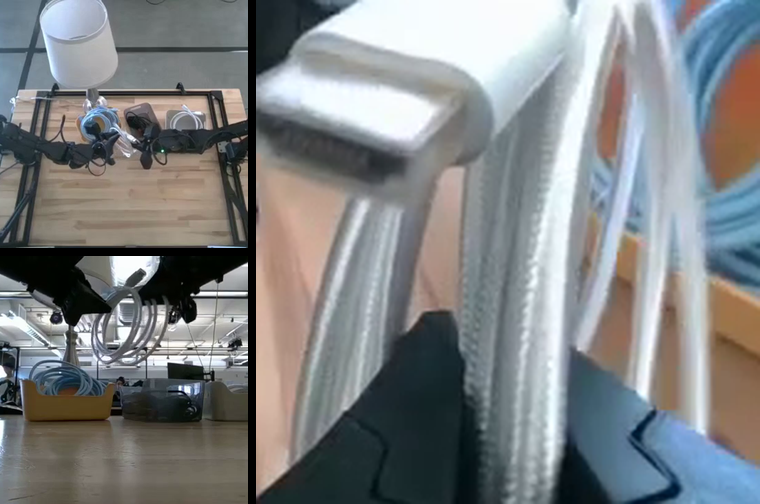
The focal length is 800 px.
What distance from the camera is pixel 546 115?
9.1 centimetres

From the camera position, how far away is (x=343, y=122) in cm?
7.1

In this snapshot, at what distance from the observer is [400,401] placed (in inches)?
3.10

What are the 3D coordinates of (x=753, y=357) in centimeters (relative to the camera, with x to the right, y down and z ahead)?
(9.7, 4.2, 33.6)

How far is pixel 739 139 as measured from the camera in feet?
1.312

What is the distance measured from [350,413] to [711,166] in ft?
1.138

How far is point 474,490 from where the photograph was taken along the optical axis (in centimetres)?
7.5

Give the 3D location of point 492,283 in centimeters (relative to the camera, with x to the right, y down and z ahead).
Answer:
(-0.2, 0.3, 8.5)

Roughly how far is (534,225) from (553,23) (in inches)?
0.95

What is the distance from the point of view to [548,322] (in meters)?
0.082

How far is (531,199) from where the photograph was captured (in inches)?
3.42

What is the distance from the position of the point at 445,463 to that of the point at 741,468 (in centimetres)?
2.5

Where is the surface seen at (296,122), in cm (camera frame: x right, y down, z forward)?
(-1.9, -1.2, 7.2)

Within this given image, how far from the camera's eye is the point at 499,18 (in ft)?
0.275

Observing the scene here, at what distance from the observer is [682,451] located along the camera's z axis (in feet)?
0.237

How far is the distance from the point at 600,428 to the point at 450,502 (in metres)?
0.019
